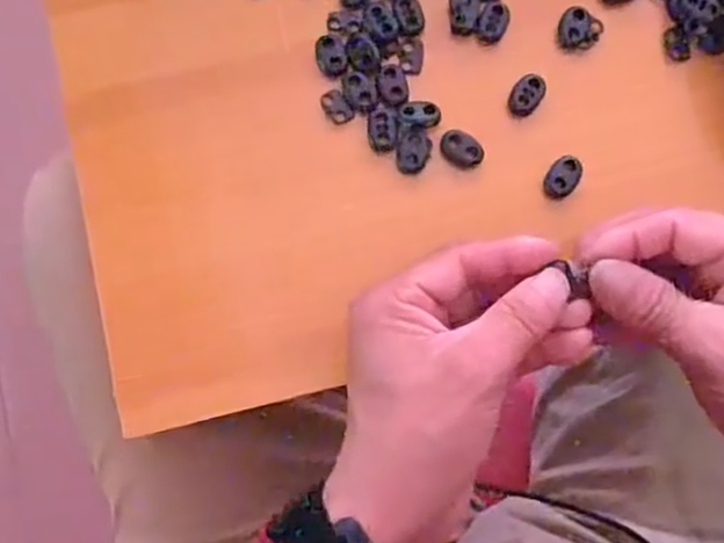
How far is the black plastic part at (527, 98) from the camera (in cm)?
37.1
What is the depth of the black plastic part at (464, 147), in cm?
36.8
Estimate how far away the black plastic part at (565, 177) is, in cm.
36.3
